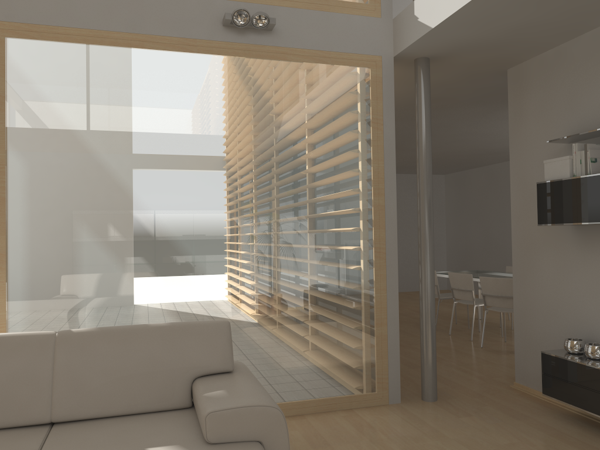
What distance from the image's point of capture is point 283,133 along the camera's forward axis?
3.81 meters

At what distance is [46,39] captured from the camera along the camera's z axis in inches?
133

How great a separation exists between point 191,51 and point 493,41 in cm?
217

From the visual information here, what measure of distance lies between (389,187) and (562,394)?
1872 millimetres

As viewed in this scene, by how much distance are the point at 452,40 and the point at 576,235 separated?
167cm

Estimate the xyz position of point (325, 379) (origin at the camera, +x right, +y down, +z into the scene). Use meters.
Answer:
(0.19, 1.15, 3.85)

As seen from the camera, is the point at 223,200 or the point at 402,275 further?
the point at 402,275

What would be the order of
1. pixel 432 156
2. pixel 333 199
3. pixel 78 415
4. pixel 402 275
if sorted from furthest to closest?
pixel 402 275 → pixel 432 156 → pixel 333 199 → pixel 78 415

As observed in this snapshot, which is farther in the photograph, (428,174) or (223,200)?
(428,174)

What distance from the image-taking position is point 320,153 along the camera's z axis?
3892mm

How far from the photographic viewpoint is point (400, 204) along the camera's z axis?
11888 millimetres

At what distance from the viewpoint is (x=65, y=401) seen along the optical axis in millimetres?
2495

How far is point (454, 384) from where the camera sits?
451 centimetres

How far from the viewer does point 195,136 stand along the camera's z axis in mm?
3629

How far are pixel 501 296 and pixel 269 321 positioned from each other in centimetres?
316

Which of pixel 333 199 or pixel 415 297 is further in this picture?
pixel 415 297

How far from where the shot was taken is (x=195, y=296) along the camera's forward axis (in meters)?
3.60

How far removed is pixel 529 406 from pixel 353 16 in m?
3.24

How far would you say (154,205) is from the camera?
3537 millimetres

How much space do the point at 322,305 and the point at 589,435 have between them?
1.92 m

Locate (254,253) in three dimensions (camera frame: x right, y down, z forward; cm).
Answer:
(-33, 20, 373)

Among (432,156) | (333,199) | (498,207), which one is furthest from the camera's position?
(498,207)

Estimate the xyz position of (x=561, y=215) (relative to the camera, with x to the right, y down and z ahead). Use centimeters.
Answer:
(176, -6, 350)
